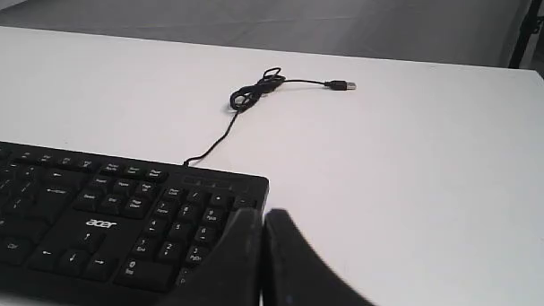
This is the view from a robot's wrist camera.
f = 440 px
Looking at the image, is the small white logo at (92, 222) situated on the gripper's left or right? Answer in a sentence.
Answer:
Horizontally, the small white logo at (92, 222) is offset from the gripper to the left.
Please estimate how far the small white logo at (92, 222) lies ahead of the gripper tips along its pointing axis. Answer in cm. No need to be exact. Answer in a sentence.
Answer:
Looking down the gripper's axis, the fingertips are behind the small white logo at (92, 222) by 16 cm.
